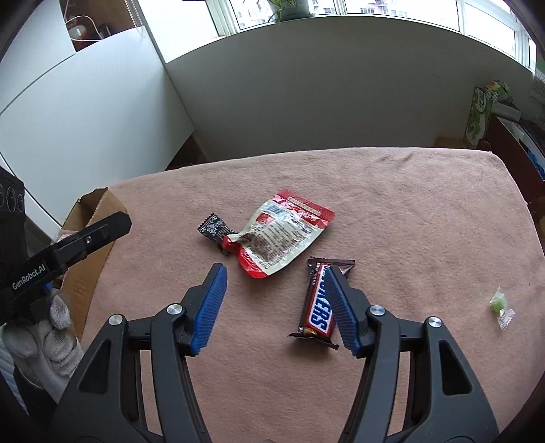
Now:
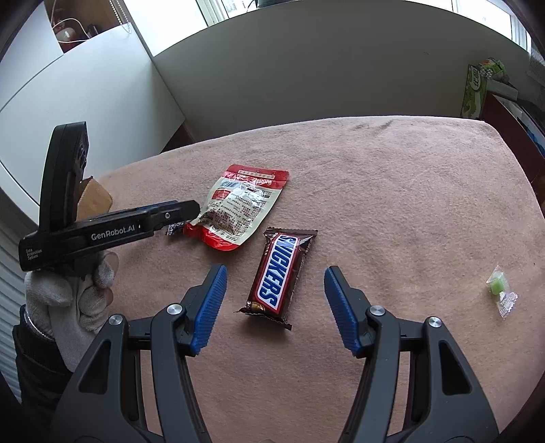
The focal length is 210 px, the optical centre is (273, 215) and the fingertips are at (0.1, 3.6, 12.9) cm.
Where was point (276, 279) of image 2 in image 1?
[325, 306]
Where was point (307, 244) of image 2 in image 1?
[347, 274]
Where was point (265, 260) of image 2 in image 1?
[313, 289]
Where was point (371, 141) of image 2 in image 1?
[395, 174]
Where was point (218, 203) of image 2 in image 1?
[260, 227]
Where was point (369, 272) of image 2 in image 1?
[398, 296]
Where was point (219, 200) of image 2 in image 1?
[261, 224]
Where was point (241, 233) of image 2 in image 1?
[274, 263]
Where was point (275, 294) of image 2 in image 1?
[324, 320]
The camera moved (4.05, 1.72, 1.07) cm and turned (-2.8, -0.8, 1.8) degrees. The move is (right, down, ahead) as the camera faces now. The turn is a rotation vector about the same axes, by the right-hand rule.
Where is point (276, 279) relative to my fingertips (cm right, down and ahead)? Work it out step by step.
Same point in image 1: (325, 306)
Lens distortion: too large to triangulate
Depth ≈ 13.4 cm
Right of the camera = (x − centre x) × depth ÷ focal length = (276 − 273) × 13.4 ÷ 210 = 0.2 cm
Down from the camera = (y − centre y) × depth ÷ focal length = (279 − 215) × 13.4 ÷ 210 = 4.1 cm
From the fingertips = (right, down, depth) − fingertips = (0.2, 4.1, 13.4) − (0.1, 3.6, 12.9) = (0.1, 0.5, 0.5) cm
Would the fingertips close on that exact spot? yes
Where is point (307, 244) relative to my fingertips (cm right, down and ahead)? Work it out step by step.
Same point in image 1: (347, 274)
Lens distortion: too large to triangulate
Depth ≈ 15.1 cm
Right of the camera = (x − centre x) × depth ÷ focal length = (307 − 273) × 15.1 ÷ 210 = 2.4 cm
Down from the camera = (y − centre y) × depth ÷ focal length = (244 − 215) × 15.1 ÷ 210 = 2.1 cm
From the fingertips = (right, down, depth) − fingertips = (2.4, 2.1, 15.1) − (0.1, 3.6, 12.9) = (2.3, -1.5, 2.2) cm
Would the fingertips close on that exact spot? no
